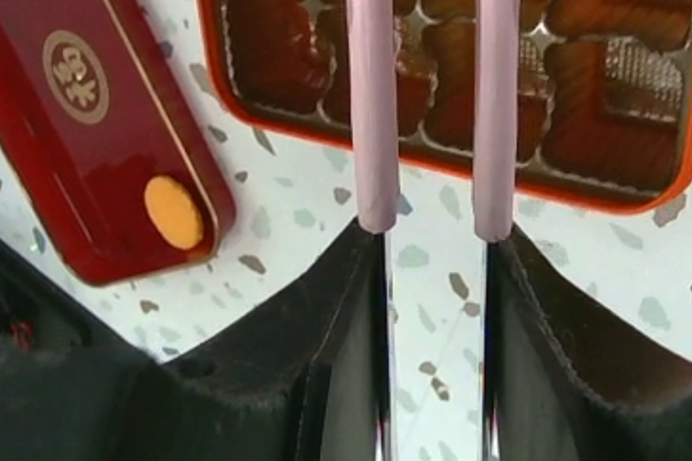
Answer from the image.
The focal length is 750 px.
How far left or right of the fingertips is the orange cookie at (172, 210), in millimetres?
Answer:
left by 149
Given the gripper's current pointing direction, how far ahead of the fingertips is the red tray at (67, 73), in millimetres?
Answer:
222
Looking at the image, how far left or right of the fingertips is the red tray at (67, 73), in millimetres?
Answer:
left by 217
